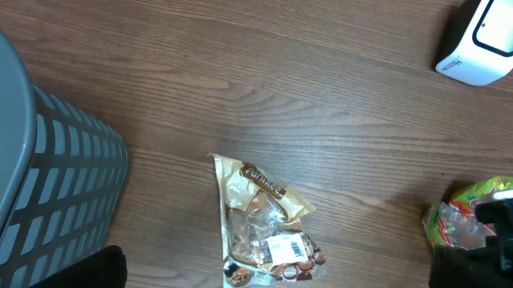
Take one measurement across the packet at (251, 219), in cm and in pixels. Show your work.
True span ≈ 12.1 cm
Opposite edges: (221, 222), (304, 214)
Apparent span = √((304 − 221)² + (222 − 214)²) = 83 px
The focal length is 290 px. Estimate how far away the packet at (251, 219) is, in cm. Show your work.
Depth = focal length × true span / apparent span = 290 × 12.1 / 83 = 42.3 cm
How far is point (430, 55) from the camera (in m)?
0.46
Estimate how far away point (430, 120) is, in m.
0.46
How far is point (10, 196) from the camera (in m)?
0.15
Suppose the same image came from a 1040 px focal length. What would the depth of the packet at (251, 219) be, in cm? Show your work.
Depth = focal length × true span / apparent span = 1040 × 12.1 / 83 = 151.6 cm
